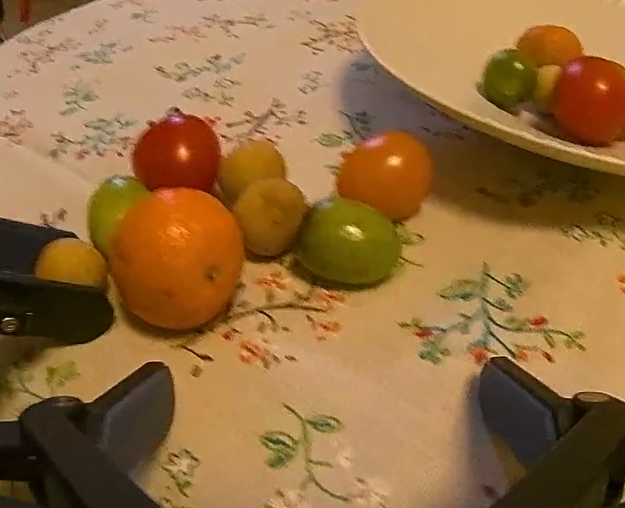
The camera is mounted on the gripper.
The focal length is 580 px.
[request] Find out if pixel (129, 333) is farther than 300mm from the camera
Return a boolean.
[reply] False
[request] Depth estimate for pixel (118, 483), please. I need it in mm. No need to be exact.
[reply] 66
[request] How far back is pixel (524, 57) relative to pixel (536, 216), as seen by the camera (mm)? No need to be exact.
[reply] 32
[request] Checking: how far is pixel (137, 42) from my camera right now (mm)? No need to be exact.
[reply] 342
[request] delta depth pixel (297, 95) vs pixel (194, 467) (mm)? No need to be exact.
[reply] 136
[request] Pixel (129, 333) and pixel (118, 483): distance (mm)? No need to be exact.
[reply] 115
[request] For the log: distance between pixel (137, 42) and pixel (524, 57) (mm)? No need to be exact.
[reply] 239
